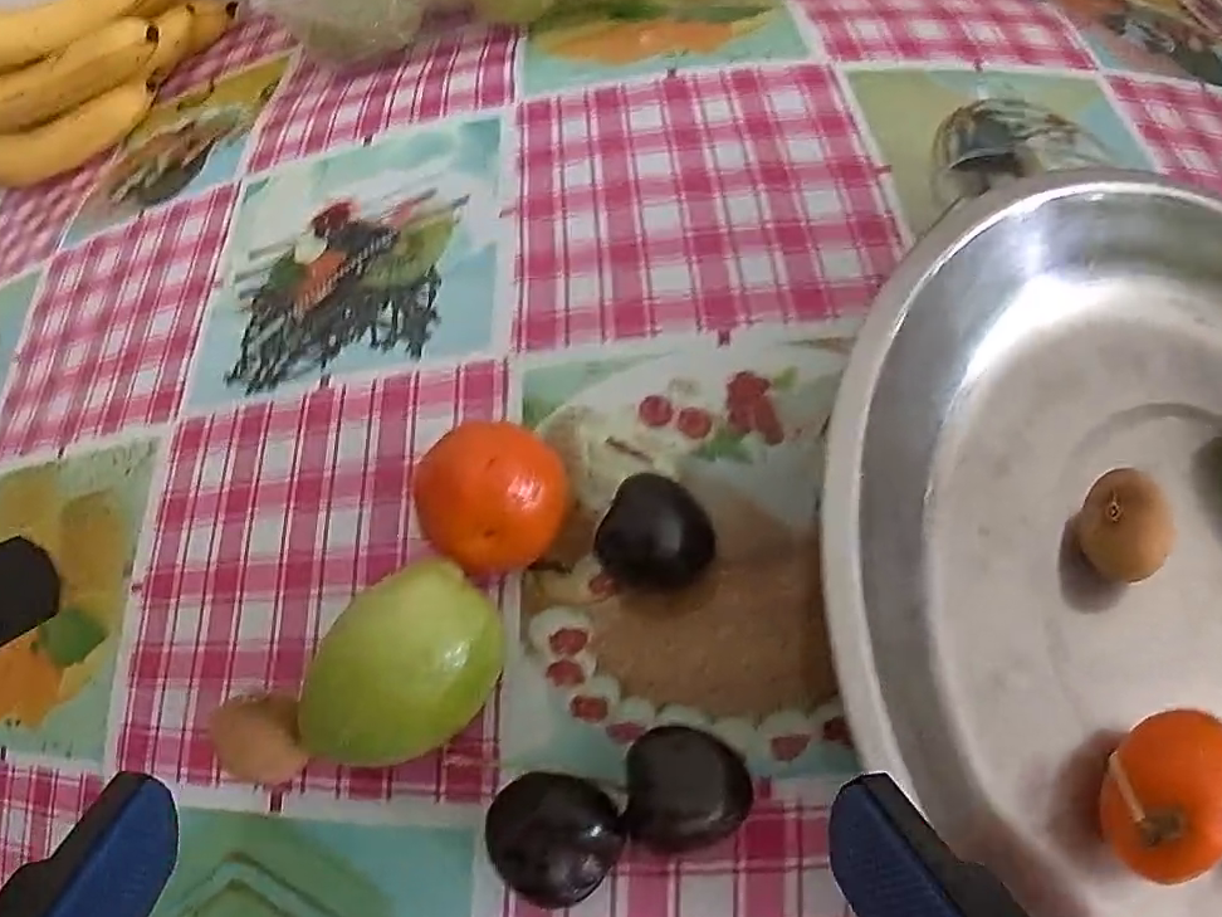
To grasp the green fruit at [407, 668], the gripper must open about 3.6 cm.
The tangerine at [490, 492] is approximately 3.5 cm in width.
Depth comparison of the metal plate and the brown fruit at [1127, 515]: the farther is the metal plate.
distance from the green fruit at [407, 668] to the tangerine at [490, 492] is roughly 4.3 cm
